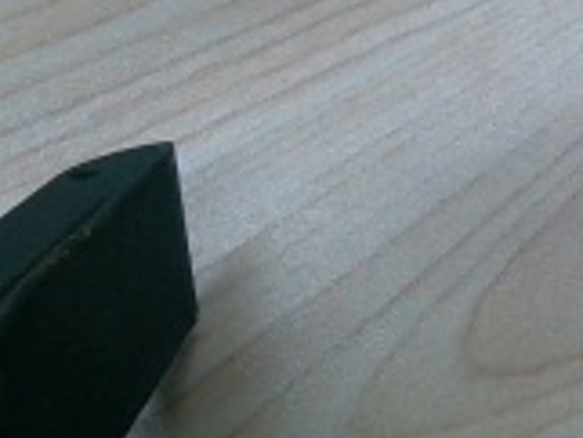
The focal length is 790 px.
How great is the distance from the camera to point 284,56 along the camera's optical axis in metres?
0.115

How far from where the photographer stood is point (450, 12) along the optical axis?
11.4 cm

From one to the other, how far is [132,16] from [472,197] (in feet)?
0.188

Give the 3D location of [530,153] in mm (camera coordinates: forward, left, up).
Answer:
(103, -32, 9)

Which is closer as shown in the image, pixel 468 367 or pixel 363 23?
pixel 468 367

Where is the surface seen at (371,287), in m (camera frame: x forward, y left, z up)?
(0.099, -0.010, -0.009)

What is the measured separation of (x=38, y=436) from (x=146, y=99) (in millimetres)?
56

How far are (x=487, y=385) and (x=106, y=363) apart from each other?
0.138 ft

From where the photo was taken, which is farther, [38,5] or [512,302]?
[38,5]

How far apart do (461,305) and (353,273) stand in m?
0.014

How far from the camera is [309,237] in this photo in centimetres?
10.3

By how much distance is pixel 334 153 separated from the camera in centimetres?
10.8

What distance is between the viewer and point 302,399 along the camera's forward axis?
0.314 ft

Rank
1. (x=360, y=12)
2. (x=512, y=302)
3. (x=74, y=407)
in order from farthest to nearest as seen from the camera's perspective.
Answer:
(x=360, y=12) → (x=512, y=302) → (x=74, y=407)

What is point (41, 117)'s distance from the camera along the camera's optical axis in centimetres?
11.7

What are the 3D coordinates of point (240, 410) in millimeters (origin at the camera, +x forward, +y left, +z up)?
(97, 5, -22)

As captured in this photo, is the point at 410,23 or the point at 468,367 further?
the point at 410,23

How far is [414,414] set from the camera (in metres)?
0.092

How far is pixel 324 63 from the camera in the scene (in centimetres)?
11.4

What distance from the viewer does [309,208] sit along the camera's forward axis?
0.105m

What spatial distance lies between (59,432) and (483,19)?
0.253 feet

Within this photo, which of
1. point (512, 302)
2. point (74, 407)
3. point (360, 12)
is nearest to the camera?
point (74, 407)

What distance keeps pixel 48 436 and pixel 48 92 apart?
6.0 centimetres
